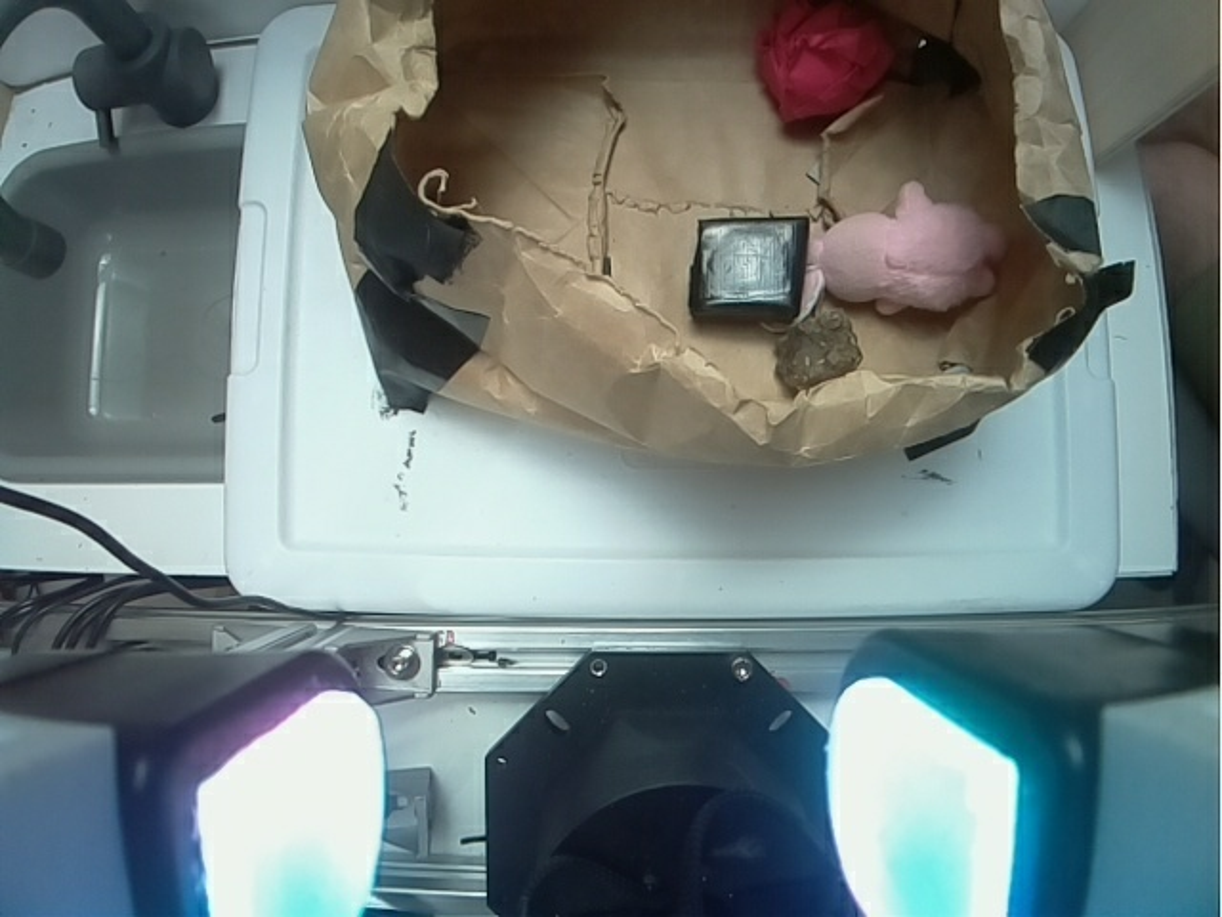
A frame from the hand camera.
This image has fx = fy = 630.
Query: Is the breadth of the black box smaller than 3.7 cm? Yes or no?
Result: no
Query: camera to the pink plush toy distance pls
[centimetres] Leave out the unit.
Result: 25.2
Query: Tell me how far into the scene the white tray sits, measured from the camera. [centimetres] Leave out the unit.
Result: 29.2
